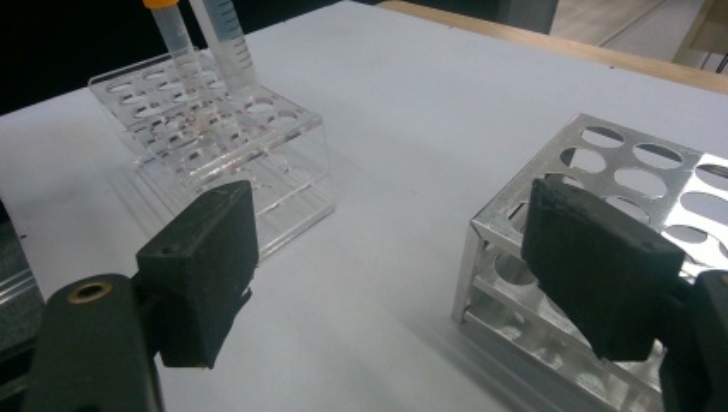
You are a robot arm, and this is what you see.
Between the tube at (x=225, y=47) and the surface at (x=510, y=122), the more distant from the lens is the surface at (x=510, y=122).
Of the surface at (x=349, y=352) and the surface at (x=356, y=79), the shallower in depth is the surface at (x=349, y=352).
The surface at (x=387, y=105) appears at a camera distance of 34.6 cm.
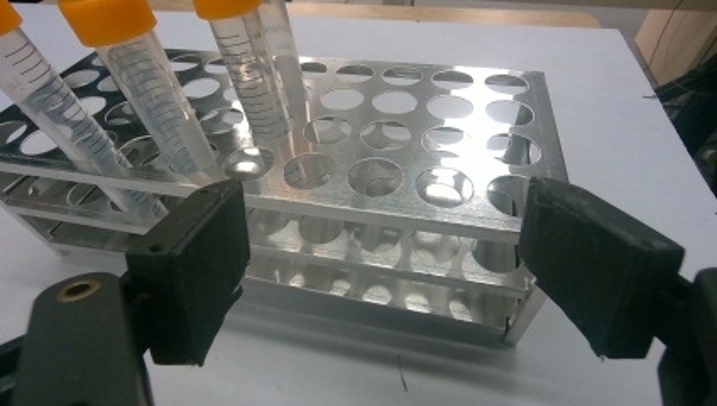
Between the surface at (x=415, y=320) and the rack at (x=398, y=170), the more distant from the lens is the surface at (x=415, y=320).
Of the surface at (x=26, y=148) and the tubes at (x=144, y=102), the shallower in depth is the tubes at (x=144, y=102).
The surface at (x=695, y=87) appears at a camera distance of 104.0 cm.
